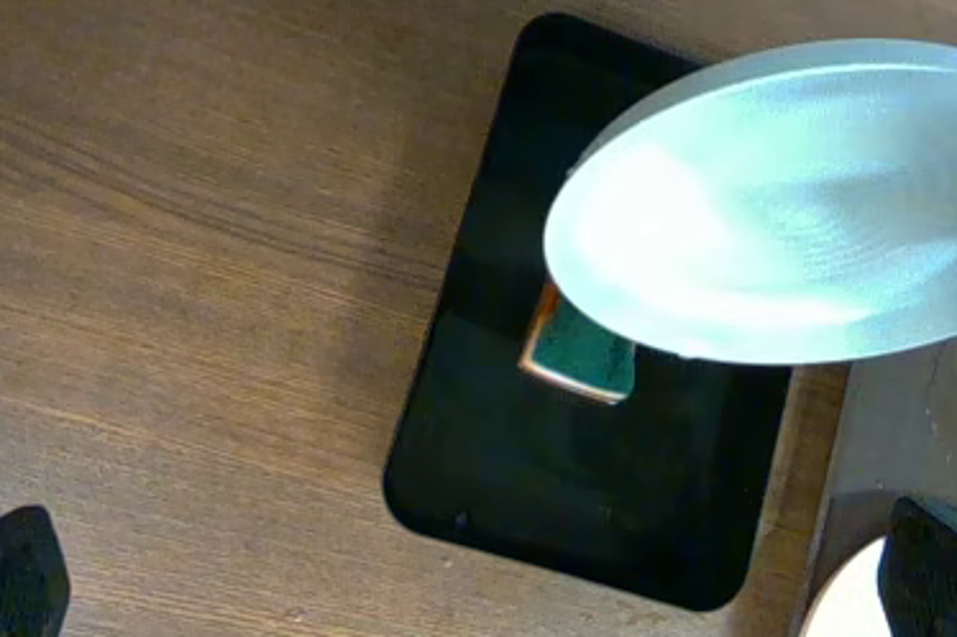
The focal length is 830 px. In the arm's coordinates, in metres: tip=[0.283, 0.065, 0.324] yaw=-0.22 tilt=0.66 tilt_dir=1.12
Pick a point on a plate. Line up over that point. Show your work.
Plate: pixel (814, 213)
Spot straight below the gripper: (359, 437)
Gap right in the image: about 0.156 m
Gap up in the image: about 0.086 m
Image right, in the arm's axes = (cos(yaw), sin(yaw)) = (cos(-0.22), sin(-0.22)) = (0.976, -0.218)
Image up, in the arm's axes = (-sin(yaw), cos(yaw)) = (0.218, 0.976)
Move = gap right * image right + gap up * image up = 0.156 * (0.976, -0.218) + 0.086 * (0.218, 0.976) = (0.171, 0.050) m
New position = tip + move = (0.283, 0.065) + (0.171, 0.050) = (0.454, 0.115) m
Length of the move = sqrt(0.171^2 + 0.050^2) = 0.178 m
Lined up before moving (within 0.02 m)? 0.178 >= 0.02, so no
